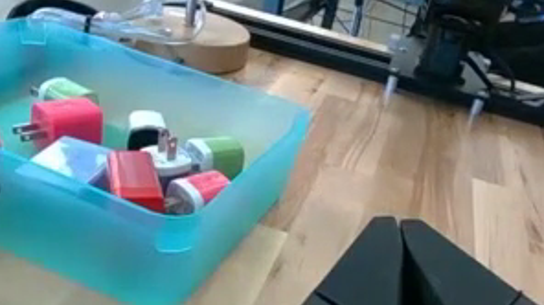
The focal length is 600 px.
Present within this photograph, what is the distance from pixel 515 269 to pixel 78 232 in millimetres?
304

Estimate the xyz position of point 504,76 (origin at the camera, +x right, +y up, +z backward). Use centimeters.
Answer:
(29.5, 9.7, -72.4)

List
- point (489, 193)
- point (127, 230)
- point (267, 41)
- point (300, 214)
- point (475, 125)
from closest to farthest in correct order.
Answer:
point (127, 230), point (300, 214), point (489, 193), point (475, 125), point (267, 41)

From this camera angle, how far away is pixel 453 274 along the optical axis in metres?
0.080

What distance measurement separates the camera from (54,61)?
55.1 cm

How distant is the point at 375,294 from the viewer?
7.4 centimetres

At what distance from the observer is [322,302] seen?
0.073 metres

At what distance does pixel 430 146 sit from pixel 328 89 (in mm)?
139

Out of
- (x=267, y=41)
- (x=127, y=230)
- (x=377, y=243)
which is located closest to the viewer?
(x=377, y=243)

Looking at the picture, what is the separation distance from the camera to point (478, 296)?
72 millimetres

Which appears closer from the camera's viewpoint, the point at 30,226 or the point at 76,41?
the point at 30,226

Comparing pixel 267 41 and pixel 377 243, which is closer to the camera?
pixel 377 243

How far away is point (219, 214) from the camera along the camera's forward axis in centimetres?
33.8

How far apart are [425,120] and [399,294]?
1.917ft

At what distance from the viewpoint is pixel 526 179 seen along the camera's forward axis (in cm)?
55.7

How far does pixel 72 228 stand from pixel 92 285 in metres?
0.037

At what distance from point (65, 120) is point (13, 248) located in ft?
0.414

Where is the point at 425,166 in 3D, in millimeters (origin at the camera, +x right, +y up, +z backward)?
(144, -13, -543)

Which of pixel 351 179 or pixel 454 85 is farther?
pixel 454 85

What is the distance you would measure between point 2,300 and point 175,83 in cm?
23.6

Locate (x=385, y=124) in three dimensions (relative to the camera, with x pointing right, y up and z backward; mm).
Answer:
(118, 30, -609)

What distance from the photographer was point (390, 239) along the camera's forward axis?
94mm

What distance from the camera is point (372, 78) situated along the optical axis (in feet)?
2.435
